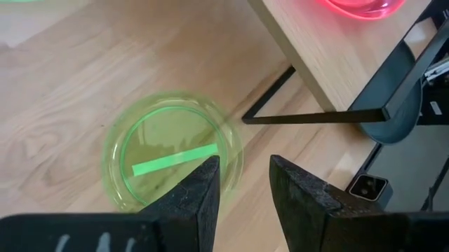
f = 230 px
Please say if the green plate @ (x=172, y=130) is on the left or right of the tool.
left
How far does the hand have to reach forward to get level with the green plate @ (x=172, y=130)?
roughly 149mm
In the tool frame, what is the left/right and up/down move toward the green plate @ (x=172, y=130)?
73mm left, 37mm down
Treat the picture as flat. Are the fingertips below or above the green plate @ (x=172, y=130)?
below
